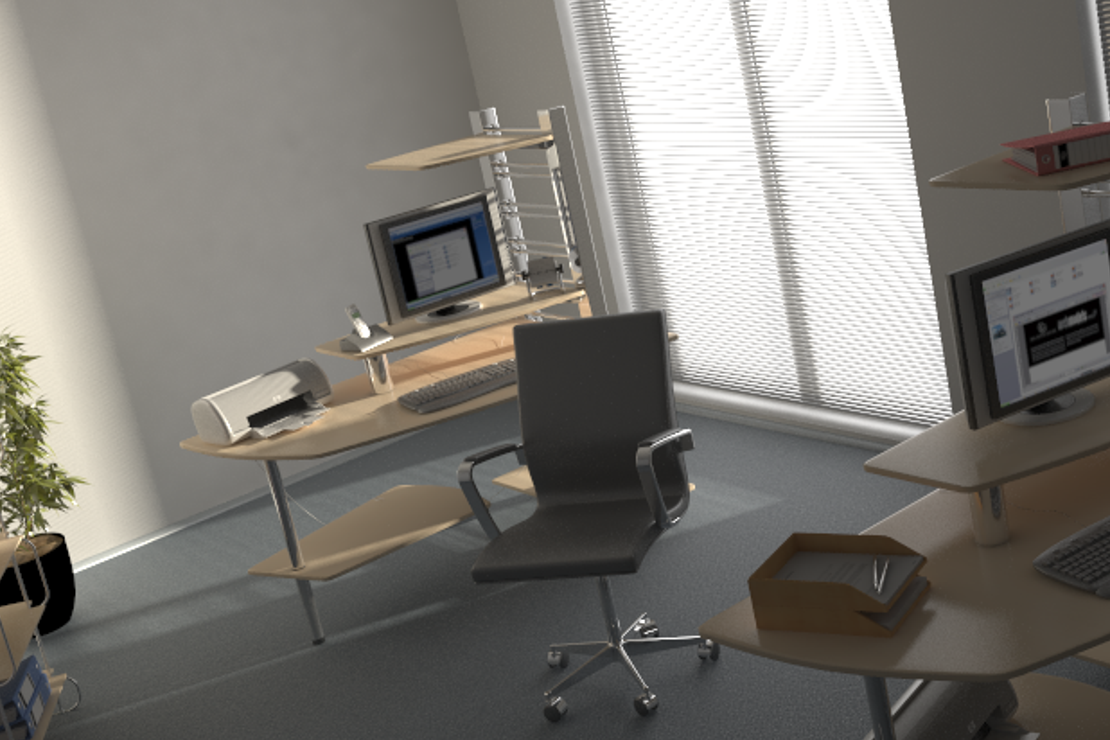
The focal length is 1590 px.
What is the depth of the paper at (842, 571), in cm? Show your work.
Edges: (773, 575), (910, 581)
Real span: about 28.7 cm
Span in the image = sqrt((910 - 773)^2 + (581 - 575)^2) = 137 px
Distance = focal length * real span / span in the image = 1590 * 28.7 / 137 = 333.1 cm
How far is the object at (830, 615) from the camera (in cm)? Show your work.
Edges: (754, 618), (926, 591)
Real span: about 36.6 cm
Span in the image = sqrt((926 - 754)^2 + (618 - 591)^2) = 174 px
Distance = focal length * real span / span in the image = 1590 * 36.6 / 174 = 334.4 cm
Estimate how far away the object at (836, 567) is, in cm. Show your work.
Edges: (758, 567), (914, 577)
Real span: about 32.8 cm
Span in the image = sqrt((914 - 758)^2 + (577 - 567)^2) = 156 px
Distance = focal length * real span / span in the image = 1590 * 32.8 / 156 = 334.3 cm
